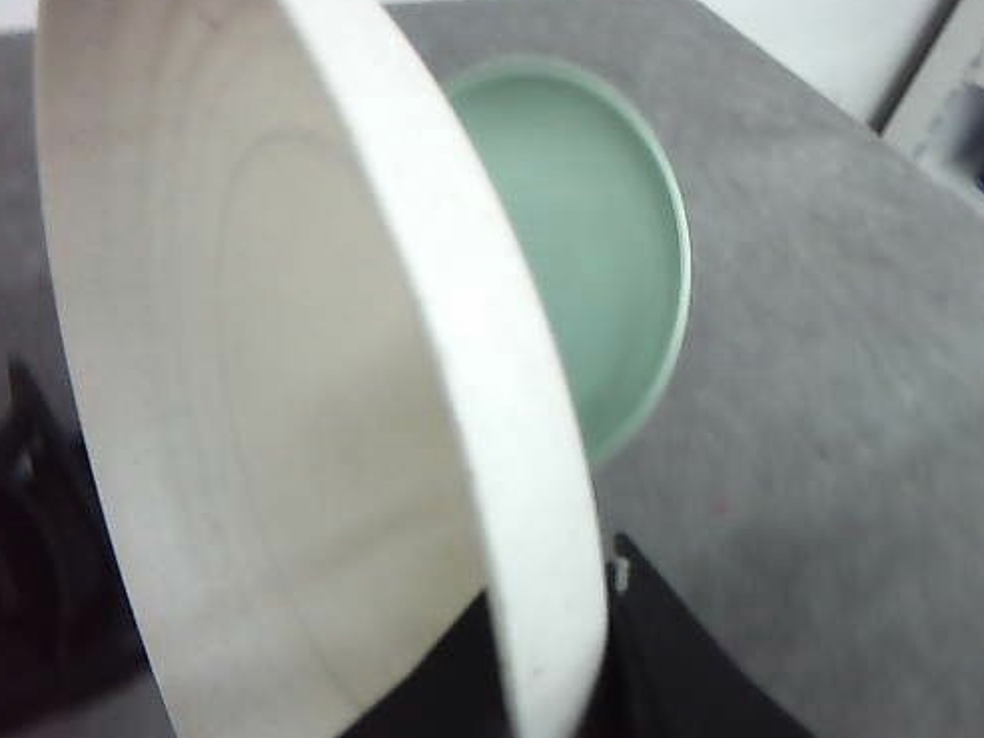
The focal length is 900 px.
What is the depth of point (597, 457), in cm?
39.5
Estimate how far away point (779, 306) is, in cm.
64.7
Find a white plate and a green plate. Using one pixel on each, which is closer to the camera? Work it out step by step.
White plate: pixel (320, 387), depth ≈ 18.9 cm
Green plate: pixel (577, 164), depth ≈ 42.6 cm
Depths: 18.9 < 42.6
Closer: white plate
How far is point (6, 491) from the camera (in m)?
0.365
